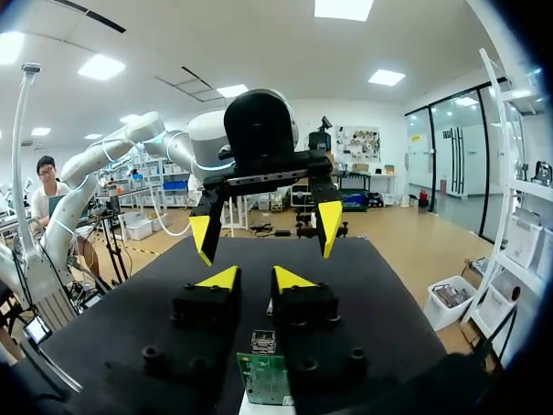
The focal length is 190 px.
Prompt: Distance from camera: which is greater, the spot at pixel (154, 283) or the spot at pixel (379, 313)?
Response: spot at pixel (154, 283)

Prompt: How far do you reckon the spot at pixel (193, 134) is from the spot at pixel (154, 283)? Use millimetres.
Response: 363

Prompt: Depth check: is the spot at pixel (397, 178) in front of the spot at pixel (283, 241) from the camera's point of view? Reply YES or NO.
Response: NO.

